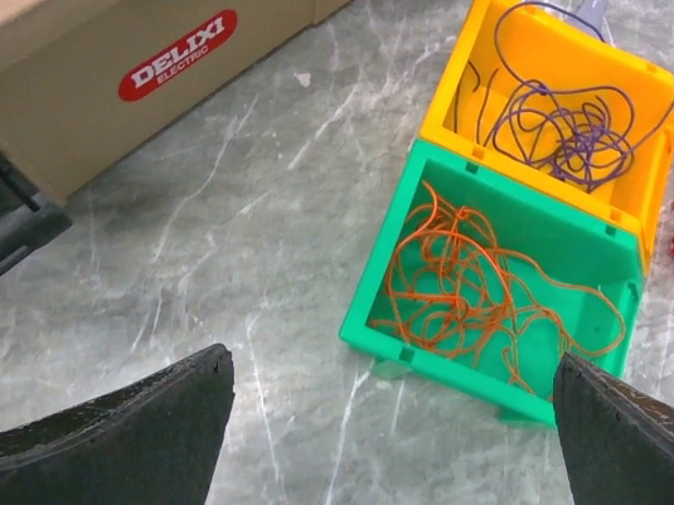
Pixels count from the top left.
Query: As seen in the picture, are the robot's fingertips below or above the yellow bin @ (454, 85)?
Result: below
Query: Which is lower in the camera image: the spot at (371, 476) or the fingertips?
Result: the spot at (371, 476)
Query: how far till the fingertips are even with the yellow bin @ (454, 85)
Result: about 20.9 centimeters
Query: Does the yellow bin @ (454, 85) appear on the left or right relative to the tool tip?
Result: right
